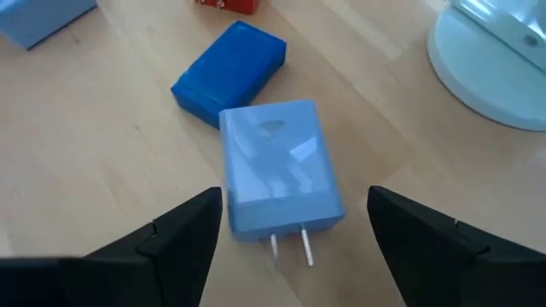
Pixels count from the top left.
Along where the gripper points, the separation between its tips and the lavender-blue charger is 0.8 centimetres.
To point right at the lavender-blue charger, I need to shift 0.6 centimetres to the left and 1.0 centimetres up.
The horizontal offset in the image from the tool tip to the blue block is 3.2 centimetres to the left.
